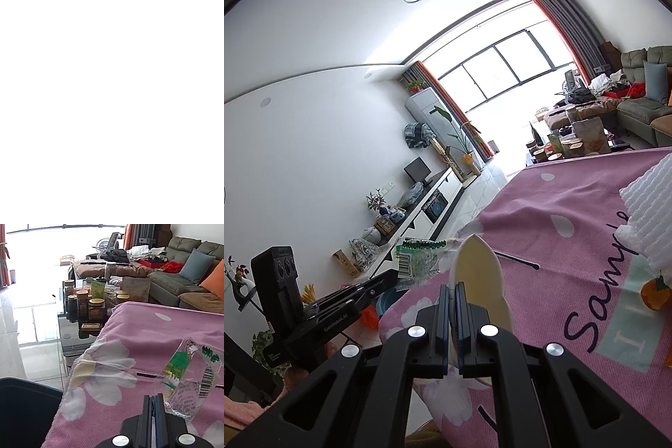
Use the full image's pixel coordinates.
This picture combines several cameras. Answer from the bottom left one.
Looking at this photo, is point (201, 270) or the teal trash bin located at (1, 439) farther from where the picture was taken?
point (201, 270)
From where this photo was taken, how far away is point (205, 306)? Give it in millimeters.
~1468 mm
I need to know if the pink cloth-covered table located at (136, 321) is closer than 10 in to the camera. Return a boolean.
false
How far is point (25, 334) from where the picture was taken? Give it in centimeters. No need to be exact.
~186 cm
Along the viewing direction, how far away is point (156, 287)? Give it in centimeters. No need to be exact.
~219 cm
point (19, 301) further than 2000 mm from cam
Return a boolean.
true
